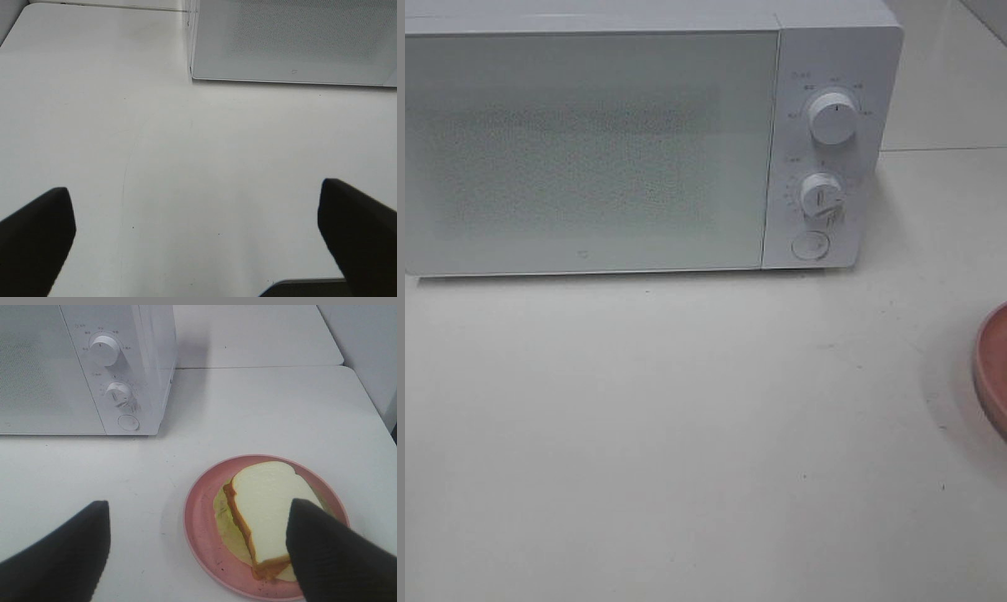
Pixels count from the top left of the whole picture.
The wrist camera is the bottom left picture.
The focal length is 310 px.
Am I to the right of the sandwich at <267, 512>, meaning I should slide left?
No.
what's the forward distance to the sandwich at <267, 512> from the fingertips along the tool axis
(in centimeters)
21.8 centimeters.
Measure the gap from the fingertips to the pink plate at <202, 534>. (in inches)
12.1 inches.
